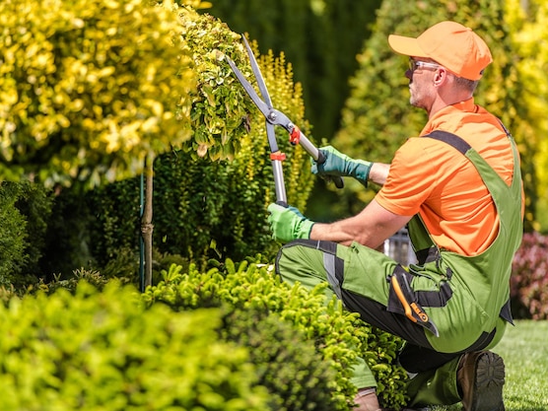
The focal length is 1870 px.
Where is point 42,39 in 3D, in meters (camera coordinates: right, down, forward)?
(-0.64, -0.46, 5.16)

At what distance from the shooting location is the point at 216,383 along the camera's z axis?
4.67m

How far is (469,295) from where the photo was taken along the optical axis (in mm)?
6959

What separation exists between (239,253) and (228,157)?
335 cm

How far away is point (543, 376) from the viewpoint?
10.0 m

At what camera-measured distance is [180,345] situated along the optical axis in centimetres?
465

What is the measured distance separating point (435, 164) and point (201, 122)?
1.12 metres

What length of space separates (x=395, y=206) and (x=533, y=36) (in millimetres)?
13147

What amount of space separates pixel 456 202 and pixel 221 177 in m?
4.15

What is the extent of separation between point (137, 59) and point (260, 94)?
3.13 m

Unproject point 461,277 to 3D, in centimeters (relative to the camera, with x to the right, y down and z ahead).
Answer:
(70, 27, 699)

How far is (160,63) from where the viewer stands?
17.6ft

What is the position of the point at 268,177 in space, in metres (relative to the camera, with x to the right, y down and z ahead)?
(-0.03, -0.17, 11.28)

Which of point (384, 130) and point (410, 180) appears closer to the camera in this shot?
point (410, 180)

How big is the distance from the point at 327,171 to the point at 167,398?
13.0 ft

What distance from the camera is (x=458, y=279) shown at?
7.00m

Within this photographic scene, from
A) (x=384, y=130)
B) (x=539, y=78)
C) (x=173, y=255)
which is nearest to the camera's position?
(x=173, y=255)

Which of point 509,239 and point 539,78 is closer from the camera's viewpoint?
point 509,239

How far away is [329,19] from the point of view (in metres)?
20.6

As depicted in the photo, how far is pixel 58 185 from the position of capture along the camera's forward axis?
33.9 feet

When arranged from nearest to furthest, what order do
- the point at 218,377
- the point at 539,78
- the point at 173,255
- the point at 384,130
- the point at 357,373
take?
the point at 218,377 < the point at 357,373 < the point at 173,255 < the point at 384,130 < the point at 539,78

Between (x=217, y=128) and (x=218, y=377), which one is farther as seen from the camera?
(x=217, y=128)

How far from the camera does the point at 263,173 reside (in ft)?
37.0
